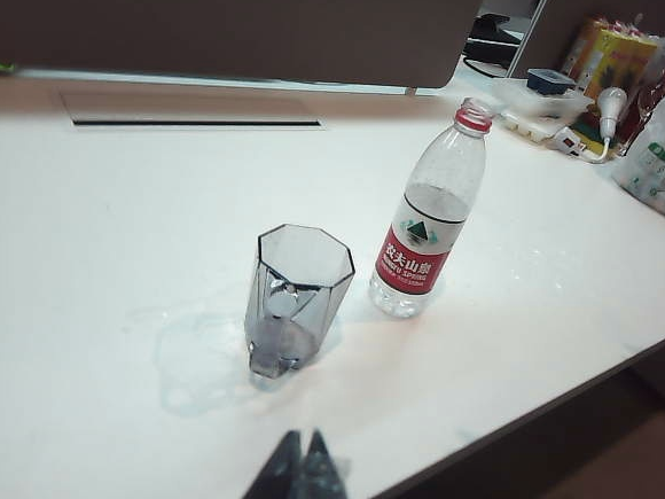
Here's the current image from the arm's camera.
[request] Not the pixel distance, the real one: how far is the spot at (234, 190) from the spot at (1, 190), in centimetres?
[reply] They're about 23.9 centimetres apart.
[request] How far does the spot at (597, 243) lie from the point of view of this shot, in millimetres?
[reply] The depth is 797 millimetres.
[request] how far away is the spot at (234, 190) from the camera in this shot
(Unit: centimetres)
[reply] 65.3 centimetres or so.
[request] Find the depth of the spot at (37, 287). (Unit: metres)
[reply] 0.456 metres, roughly.
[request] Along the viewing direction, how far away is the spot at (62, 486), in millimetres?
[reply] Estimated at 335 millimetres.
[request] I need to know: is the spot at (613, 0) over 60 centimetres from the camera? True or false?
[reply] true
